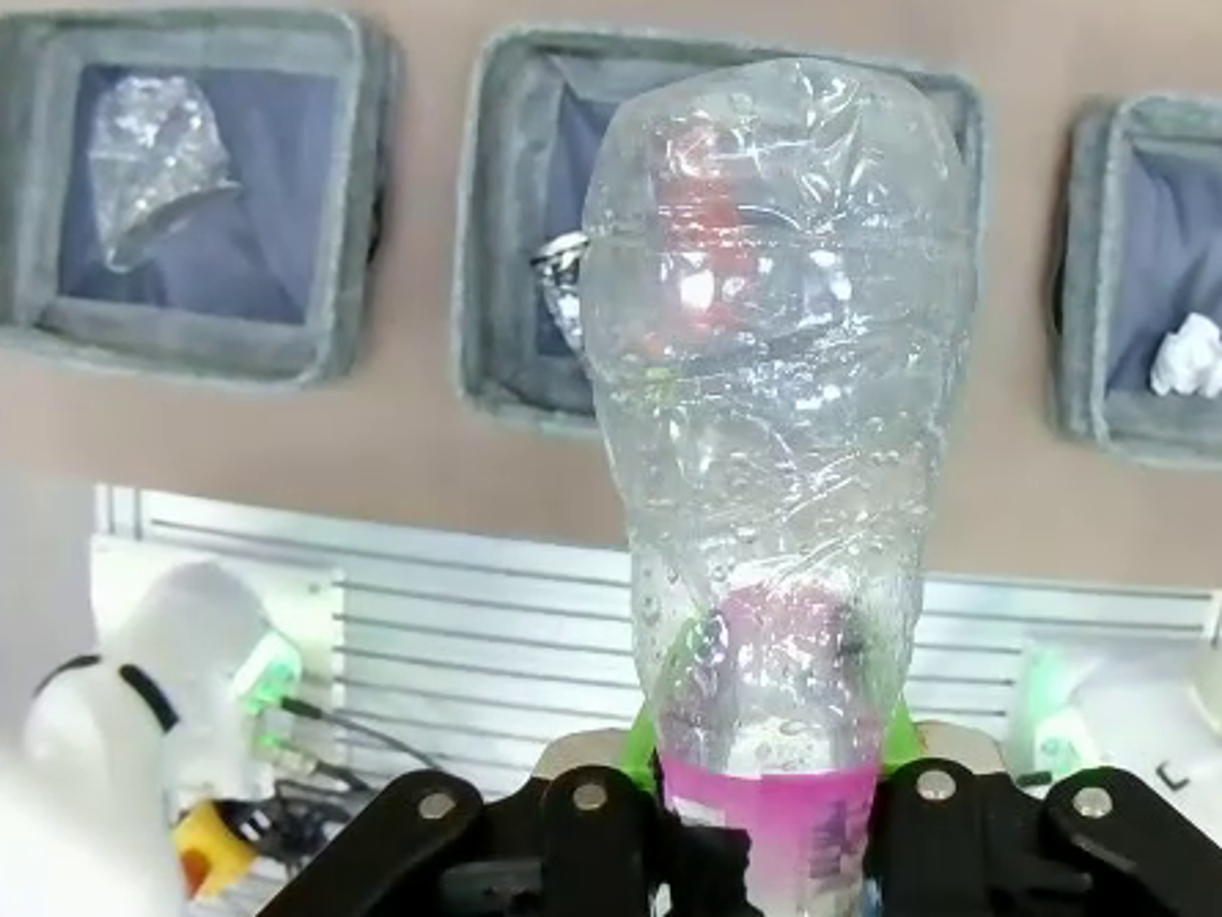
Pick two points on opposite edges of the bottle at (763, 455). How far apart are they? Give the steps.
Physical size ≈ 8.5 cm
Opposite edges: (735, 825), (795, 59)
Size in the image = sqrt((795 - 735)^2 + (825 - 59)^2) = 768 px
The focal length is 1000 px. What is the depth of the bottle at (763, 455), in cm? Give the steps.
Distance = focal length * physical size / size in the image = 1000 * 8.5 / 768 = 11.1 cm
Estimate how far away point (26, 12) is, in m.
0.481
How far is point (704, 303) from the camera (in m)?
0.100
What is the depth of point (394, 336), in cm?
60.8
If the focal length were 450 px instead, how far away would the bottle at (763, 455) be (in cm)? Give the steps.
Distance = focal length * physical size / size in the image = 450 * 8.5 / 768 = 5.0 cm
